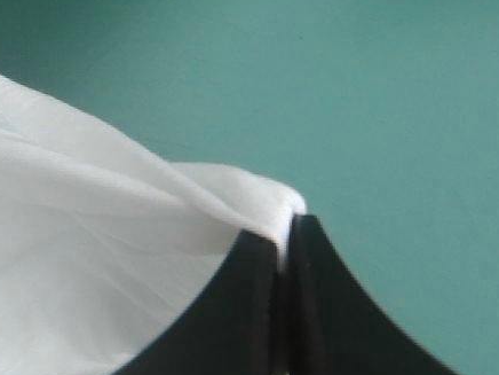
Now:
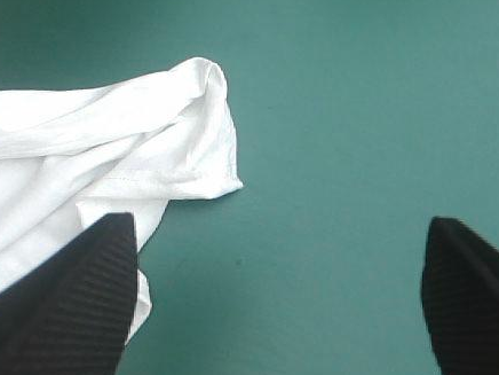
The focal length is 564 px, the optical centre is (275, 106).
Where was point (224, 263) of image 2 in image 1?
hidden
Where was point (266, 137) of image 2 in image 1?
[373, 157]
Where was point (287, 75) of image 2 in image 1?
[407, 89]
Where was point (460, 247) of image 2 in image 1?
on the gripper
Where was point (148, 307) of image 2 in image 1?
hidden
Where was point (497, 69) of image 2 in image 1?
out of view
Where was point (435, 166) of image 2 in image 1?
out of view
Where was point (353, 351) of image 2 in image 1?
out of view
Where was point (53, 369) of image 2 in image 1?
on the gripper
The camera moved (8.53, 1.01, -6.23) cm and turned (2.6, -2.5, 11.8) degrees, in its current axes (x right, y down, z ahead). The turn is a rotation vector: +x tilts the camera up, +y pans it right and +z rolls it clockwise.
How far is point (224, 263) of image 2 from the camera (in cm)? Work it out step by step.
Same point in image 1: hidden, so can't triangulate
Depth by eye ~ 36.4 cm
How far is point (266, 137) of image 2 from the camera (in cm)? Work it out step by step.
Same point in image 1: (373, 157)
Lens distortion: small
Without the rotation = (373, 157) rotated by (-2.6, 2.5, -11.8) degrees = (410, 159)
Shift in x = 410 - 266 = 144 px
Pixels from centre = 410 - 275 = 135 px
Depth = (focal length * move right - pixels from centre * move ahead) / shift = (564 * 8.53 - 135 * (-6.23)) / 144 = (4810.92 - (-841.05)) / 144 = 5651.97 / 144 = 39.2 cm
